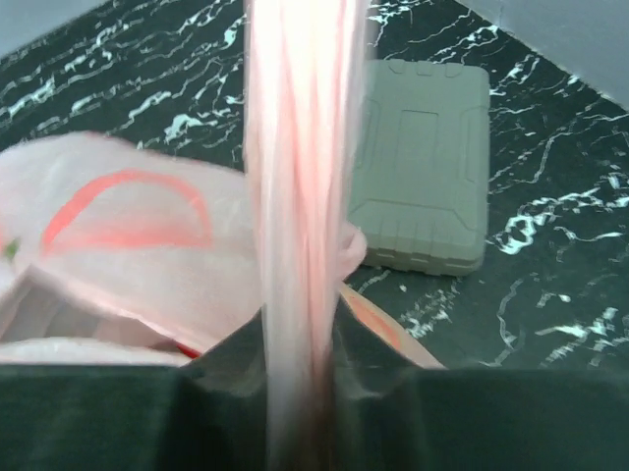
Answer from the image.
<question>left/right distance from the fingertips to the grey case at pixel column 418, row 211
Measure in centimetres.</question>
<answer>Right: 9 centimetres.</answer>
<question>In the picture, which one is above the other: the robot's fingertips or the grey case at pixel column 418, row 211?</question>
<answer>The grey case at pixel column 418, row 211.</answer>
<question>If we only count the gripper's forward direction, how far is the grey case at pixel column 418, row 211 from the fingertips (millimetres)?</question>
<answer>~143 millimetres.</answer>
